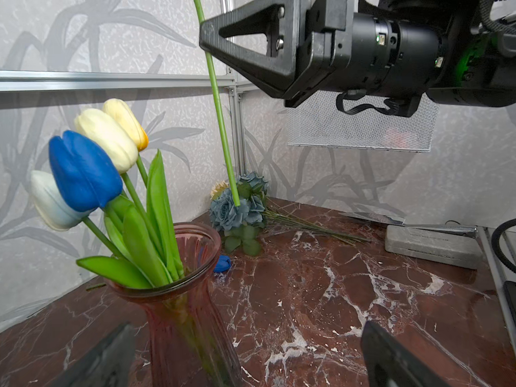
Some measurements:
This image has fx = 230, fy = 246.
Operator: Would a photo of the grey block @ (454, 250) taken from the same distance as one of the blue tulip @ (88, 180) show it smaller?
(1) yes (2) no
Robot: 2
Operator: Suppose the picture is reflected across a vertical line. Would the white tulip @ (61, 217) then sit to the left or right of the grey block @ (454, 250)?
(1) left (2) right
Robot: 2
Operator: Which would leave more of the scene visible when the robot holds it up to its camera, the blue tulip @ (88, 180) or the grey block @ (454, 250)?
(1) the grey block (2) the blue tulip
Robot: 2
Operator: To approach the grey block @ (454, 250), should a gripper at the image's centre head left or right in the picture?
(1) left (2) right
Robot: 2
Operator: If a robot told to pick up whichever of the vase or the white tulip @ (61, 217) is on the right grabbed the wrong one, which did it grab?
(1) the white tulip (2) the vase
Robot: 1
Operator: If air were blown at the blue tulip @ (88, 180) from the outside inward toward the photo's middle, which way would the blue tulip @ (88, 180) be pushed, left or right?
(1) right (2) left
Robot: 1
